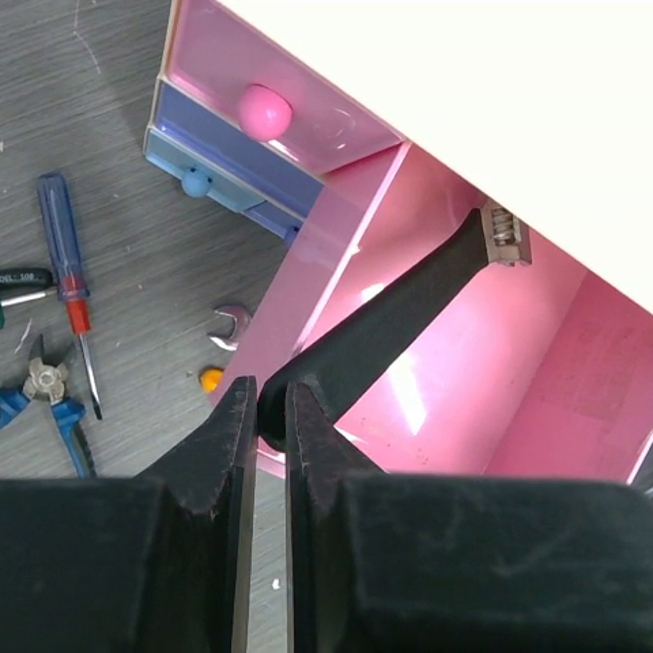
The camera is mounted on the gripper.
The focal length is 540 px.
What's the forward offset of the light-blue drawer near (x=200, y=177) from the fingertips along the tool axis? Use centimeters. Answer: 20cm from the fingertips.
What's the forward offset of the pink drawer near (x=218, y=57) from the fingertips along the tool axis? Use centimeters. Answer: 9cm from the fingertips.
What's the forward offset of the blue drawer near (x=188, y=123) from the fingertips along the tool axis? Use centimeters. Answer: 16cm from the fingertips.
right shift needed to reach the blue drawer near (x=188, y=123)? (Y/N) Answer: N
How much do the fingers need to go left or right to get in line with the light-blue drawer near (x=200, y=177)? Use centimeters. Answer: Probably 5cm left.
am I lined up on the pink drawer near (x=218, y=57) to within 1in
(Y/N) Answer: N
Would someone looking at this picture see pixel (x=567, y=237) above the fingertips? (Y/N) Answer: Y.
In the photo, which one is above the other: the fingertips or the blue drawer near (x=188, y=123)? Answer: The blue drawer near (x=188, y=123) appears above the fingertips in the photo.
